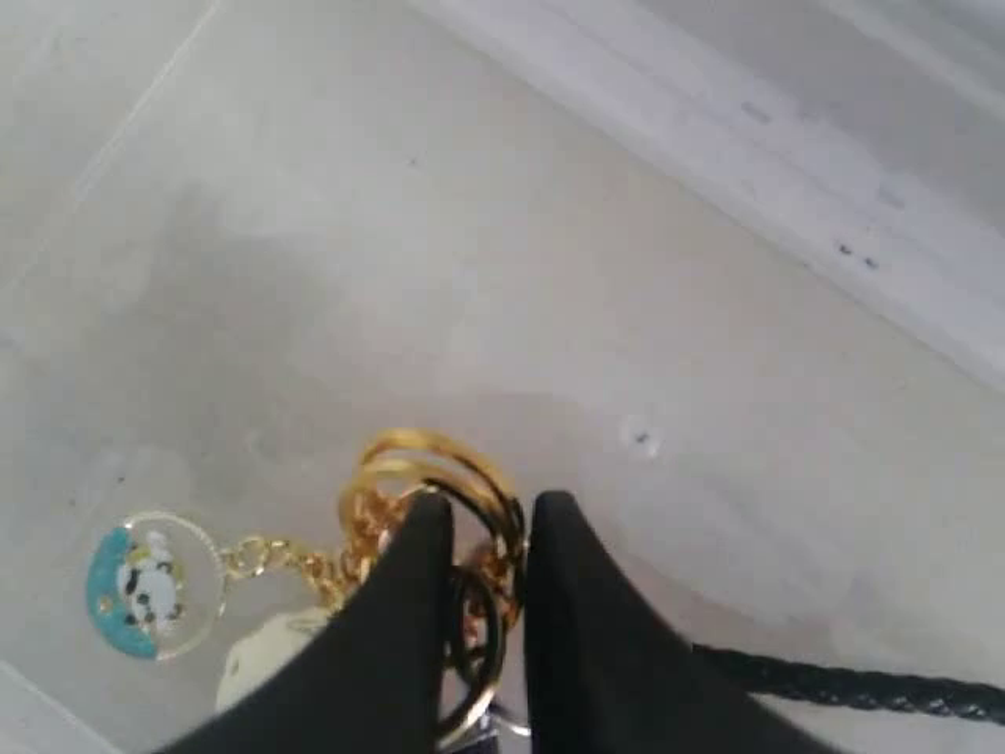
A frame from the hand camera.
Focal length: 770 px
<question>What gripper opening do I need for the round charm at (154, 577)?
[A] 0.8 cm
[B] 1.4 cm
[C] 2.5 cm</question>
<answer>C</answer>
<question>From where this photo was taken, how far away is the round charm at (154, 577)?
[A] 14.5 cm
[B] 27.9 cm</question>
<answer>A</answer>
